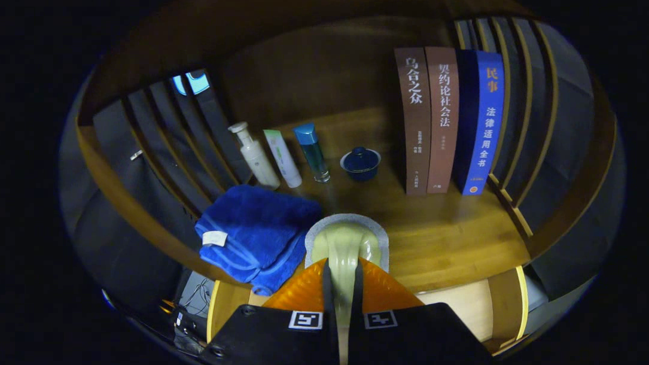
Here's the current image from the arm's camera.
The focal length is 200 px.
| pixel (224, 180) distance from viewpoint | 15.0 in. |
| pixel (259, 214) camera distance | 11.0 in. |
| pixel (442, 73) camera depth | 6.4 in. |
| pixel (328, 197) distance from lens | 14.3 in. |
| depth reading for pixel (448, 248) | 8.3 in. |
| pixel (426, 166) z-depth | 10.3 in. |
